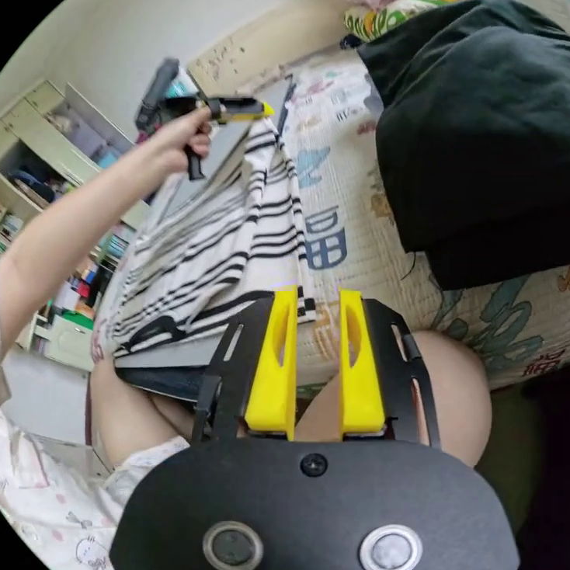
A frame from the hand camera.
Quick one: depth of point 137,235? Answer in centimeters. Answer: 133.0 cm
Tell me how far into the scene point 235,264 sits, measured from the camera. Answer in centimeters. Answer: 42.3 cm
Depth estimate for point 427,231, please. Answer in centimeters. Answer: 21.1 cm
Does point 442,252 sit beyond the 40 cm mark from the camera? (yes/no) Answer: no
